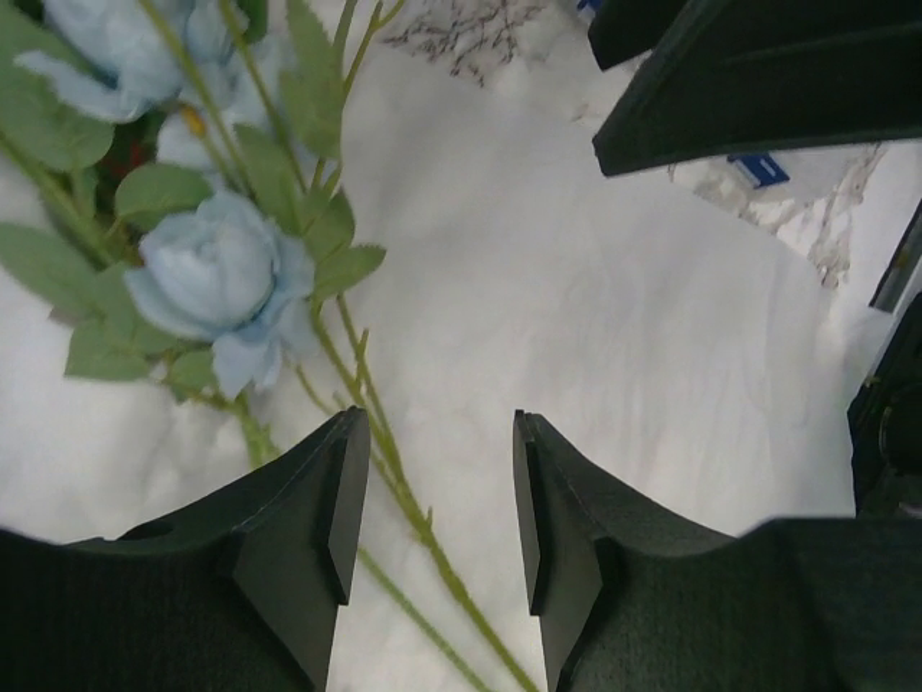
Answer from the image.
Nudging the pale blue rose near (225, 280) sideways with fingers on its left side in the camera's view: away from the gripper or toward the gripper?
=> toward the gripper
Which border of the image, left or right, is farther from the bouquet near (175, 129)?
=> right
If the bouquet near (175, 129) were knocked straight sideways toward the farther of the photo's left and right edges, which edge would it head for, left or right?
=> right
